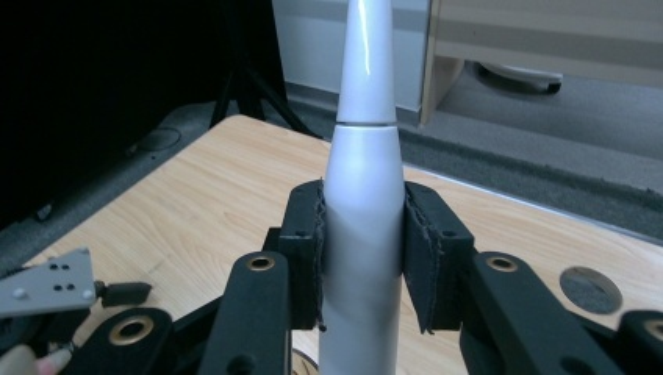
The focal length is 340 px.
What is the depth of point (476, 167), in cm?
130.1
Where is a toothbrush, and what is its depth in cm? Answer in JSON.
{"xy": [363, 227], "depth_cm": 8.8}
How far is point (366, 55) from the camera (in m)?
0.085
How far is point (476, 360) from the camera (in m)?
0.067
